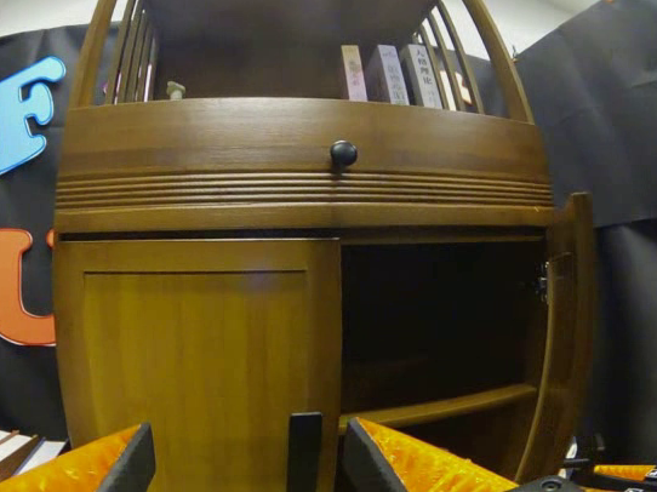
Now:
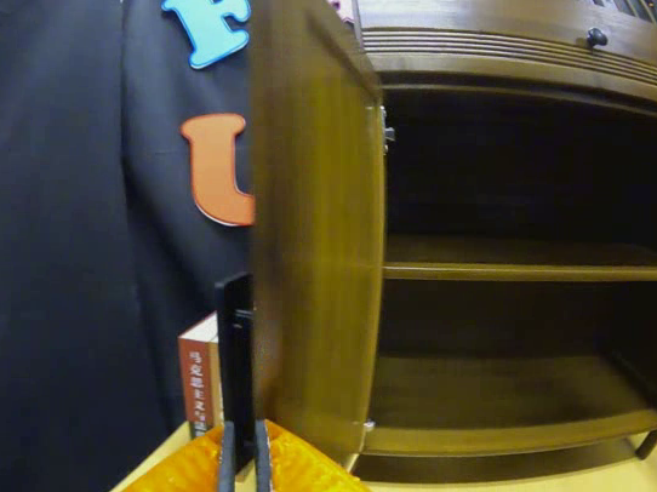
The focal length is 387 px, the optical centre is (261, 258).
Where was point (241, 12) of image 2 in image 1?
[44, 114]
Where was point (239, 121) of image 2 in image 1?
[27, 238]
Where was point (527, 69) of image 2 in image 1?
[234, 215]
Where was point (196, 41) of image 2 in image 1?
out of view
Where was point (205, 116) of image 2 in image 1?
out of view
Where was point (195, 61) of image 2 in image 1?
out of view
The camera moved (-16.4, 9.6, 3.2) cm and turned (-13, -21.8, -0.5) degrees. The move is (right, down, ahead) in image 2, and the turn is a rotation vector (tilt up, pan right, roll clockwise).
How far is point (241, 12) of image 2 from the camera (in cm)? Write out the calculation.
Same point in image 1: (44, 114)
Lens distortion: too large to triangulate
Depth ≈ 72.9 cm
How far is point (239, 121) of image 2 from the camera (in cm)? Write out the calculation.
Same point in image 1: (27, 238)
Lens distortion: too large to triangulate
Depth ≈ 77.7 cm
